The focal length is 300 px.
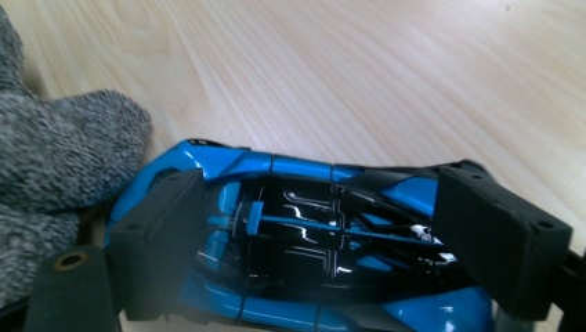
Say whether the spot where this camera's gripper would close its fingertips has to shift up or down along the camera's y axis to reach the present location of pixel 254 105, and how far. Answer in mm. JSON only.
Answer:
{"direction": "up", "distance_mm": 39}

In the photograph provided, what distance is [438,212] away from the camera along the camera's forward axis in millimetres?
86

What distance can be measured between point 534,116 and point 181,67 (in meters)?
0.200

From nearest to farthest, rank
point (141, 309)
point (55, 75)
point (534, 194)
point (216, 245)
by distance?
1. point (141, 309)
2. point (216, 245)
3. point (534, 194)
4. point (55, 75)

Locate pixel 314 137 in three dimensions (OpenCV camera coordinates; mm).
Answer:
(11, -14, 155)

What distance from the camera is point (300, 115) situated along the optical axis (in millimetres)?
162

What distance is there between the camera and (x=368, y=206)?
106 millimetres

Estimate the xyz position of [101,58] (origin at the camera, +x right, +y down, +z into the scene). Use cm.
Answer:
(-11.6, -6.5, 18.2)

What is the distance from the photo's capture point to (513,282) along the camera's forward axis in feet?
0.206

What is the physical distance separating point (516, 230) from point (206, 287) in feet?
0.289

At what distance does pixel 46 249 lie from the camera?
0.096 metres

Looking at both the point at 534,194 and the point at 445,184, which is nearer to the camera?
the point at 445,184

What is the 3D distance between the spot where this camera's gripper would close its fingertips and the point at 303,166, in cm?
1.0

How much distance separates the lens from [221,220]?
0.108 m

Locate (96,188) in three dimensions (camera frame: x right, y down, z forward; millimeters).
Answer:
(-77, 9, 117)

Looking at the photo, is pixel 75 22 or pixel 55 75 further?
pixel 75 22

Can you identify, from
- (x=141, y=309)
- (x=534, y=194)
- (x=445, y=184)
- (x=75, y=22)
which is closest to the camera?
(x=141, y=309)

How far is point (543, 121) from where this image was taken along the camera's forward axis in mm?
161

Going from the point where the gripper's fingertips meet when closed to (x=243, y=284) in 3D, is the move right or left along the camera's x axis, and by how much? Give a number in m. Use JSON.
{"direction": "left", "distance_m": 0.025}

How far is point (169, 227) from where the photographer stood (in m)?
0.067

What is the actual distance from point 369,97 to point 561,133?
0.101m

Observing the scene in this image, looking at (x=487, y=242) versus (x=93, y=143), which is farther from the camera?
(x=93, y=143)

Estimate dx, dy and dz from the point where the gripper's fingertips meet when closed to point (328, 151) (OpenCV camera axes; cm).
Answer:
(0.9, -1.4, 3.9)

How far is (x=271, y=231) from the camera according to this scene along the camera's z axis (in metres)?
0.099

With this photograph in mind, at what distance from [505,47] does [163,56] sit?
8.36 inches

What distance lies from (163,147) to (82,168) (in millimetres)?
43

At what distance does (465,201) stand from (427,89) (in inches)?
4.44
